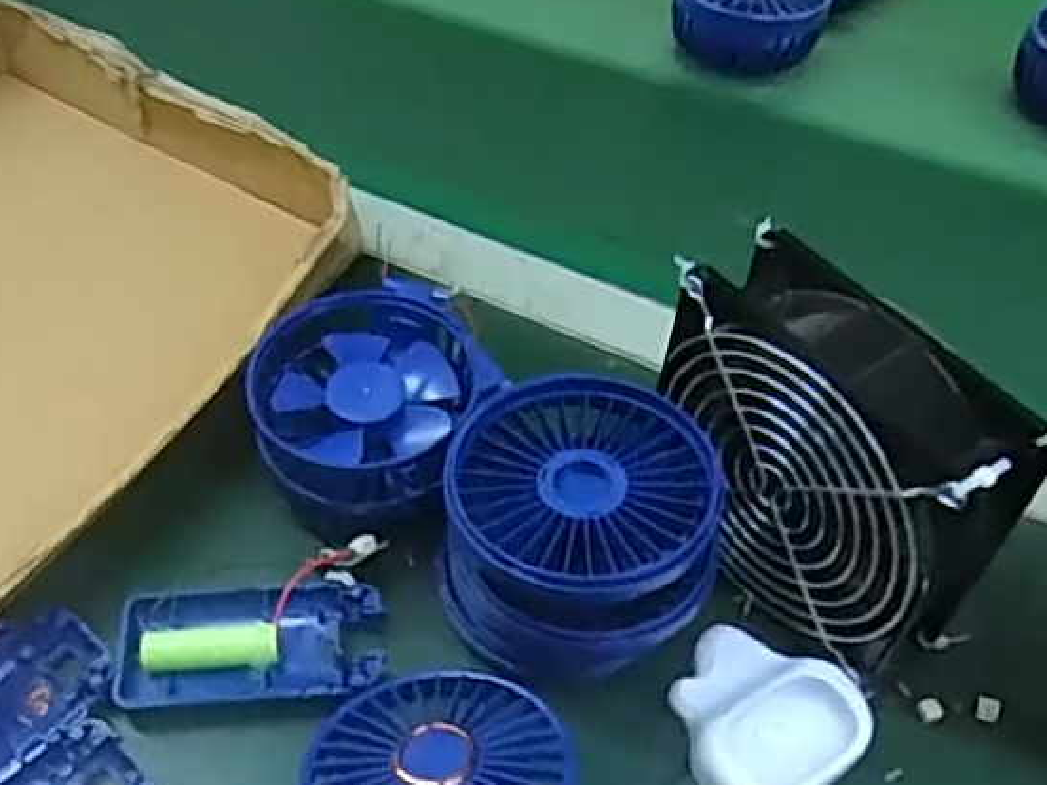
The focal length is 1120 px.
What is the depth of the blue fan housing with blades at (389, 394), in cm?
45.0
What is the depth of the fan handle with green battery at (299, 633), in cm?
40.2
